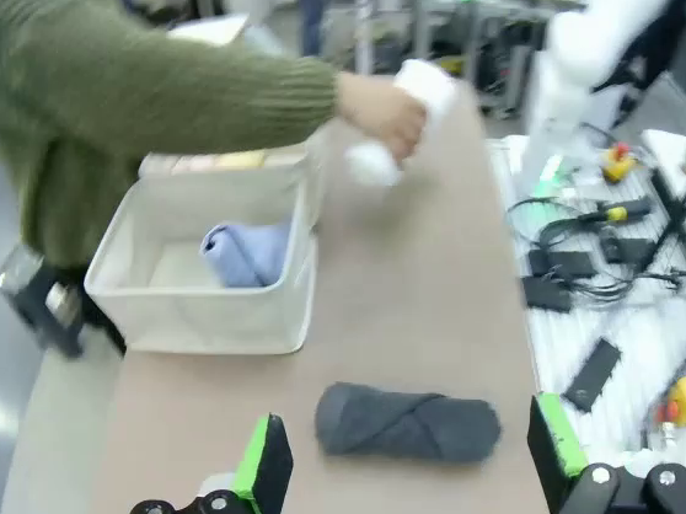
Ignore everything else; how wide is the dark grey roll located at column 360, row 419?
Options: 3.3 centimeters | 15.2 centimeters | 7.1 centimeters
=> 7.1 centimeters
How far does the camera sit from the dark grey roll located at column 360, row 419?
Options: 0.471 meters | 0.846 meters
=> 0.471 meters
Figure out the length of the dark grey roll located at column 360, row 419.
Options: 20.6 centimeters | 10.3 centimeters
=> 20.6 centimeters
